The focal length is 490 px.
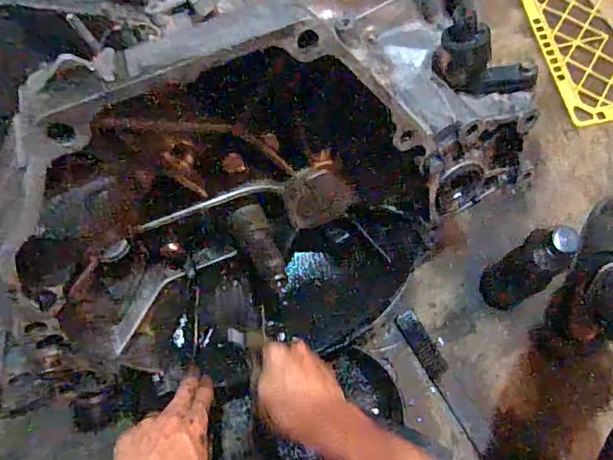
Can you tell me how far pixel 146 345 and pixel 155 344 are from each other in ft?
0.03

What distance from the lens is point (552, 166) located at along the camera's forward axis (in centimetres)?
76.2

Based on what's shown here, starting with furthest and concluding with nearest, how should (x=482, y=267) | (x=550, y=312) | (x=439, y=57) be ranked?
(x=482, y=267) → (x=550, y=312) → (x=439, y=57)

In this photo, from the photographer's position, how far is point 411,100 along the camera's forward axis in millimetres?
422

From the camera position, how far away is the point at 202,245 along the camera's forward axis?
1.719ft

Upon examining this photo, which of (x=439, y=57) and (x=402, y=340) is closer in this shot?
(x=439, y=57)

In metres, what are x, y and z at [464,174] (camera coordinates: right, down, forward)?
(0.153, -0.052, 0.454)

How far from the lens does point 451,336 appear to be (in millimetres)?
710

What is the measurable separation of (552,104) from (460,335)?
43.1 centimetres

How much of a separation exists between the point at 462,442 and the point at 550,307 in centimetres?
23.1

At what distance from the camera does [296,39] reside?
286 mm

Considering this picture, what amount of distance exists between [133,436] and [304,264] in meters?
0.26

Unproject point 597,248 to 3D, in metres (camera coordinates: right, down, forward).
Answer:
(0.444, 0.030, 0.694)

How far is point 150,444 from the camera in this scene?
40.1 centimetres

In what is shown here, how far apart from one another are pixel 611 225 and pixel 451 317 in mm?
274

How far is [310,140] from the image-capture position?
457 mm

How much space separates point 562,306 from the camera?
25.85 inches

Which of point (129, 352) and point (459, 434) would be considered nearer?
point (129, 352)

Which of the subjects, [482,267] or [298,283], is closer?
[298,283]

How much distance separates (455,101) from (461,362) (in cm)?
43.0

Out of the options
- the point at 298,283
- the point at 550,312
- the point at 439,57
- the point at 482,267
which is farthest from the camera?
the point at 482,267

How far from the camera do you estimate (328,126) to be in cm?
45.3

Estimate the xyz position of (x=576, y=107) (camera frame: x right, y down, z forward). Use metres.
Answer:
(0.469, -0.211, 0.795)
